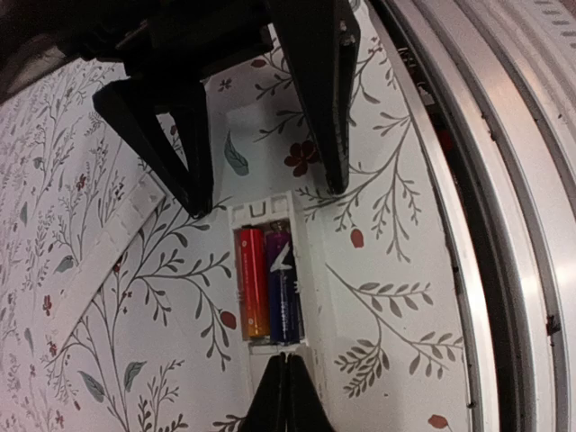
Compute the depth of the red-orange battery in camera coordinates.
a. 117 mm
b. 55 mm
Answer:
a.
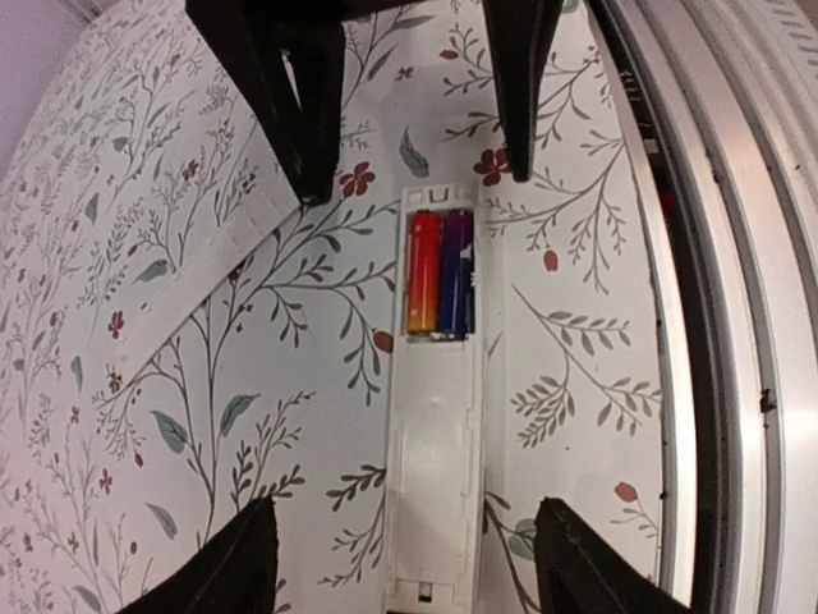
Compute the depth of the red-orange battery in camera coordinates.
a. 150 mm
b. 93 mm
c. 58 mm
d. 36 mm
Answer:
a.
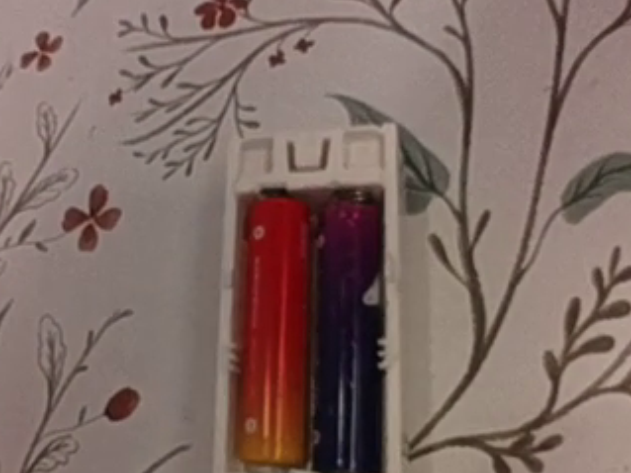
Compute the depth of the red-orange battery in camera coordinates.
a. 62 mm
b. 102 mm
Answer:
b.
